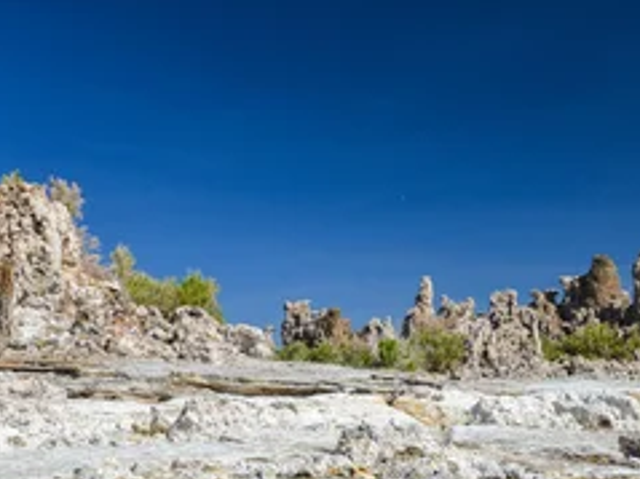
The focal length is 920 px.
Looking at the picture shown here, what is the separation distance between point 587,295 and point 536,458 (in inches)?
1859

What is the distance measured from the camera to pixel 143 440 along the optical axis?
1450 cm

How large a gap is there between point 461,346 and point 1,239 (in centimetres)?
2214

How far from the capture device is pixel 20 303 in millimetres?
24861

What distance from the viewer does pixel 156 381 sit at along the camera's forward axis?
67.1 feet

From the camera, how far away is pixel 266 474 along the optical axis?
35.6 feet

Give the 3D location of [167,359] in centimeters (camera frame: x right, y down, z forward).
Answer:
(-428, 339, 2540)

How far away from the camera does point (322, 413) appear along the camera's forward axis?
17799 mm

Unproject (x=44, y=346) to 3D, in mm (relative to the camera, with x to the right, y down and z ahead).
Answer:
(-7417, 2894, 24312)

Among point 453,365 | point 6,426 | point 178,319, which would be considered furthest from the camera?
point 453,365

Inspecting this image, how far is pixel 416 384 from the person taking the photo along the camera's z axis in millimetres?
23619

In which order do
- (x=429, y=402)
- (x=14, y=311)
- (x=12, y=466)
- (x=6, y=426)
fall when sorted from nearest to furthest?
(x=12, y=466)
(x=6, y=426)
(x=429, y=402)
(x=14, y=311)

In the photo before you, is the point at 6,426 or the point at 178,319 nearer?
the point at 6,426

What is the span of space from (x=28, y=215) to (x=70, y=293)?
2.54 m

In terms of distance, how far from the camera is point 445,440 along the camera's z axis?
14595 millimetres

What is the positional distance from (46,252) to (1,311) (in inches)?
95.8

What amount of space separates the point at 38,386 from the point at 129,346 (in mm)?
7500

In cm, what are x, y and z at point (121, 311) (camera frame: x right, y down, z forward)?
(-620, 228, 2839)

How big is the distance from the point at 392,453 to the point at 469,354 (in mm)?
26781

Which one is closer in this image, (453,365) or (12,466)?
(12,466)

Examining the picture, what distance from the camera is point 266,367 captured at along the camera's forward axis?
25426 millimetres

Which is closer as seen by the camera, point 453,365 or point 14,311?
point 14,311

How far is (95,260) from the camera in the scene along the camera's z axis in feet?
127
